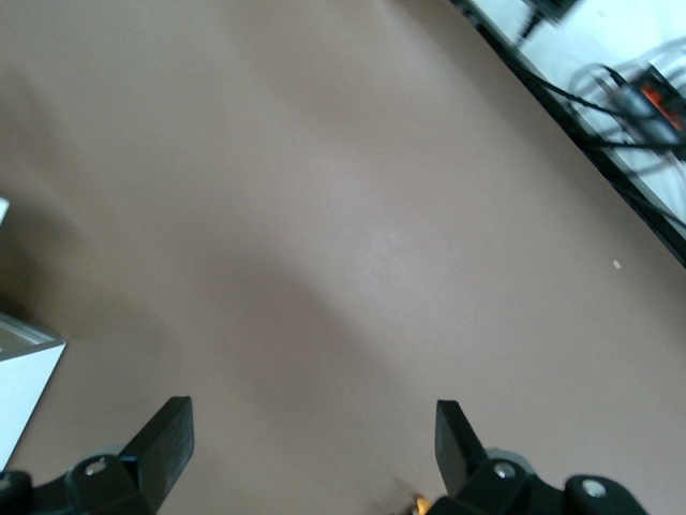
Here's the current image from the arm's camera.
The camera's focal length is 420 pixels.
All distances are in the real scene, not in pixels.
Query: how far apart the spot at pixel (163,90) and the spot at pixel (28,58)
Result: 6.4 in.
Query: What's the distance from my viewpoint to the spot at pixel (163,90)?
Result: 19.0 in.
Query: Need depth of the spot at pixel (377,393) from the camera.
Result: 18.8 in.
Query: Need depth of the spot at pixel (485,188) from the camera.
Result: 19.0 in.
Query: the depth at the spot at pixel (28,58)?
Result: 19.0 in.
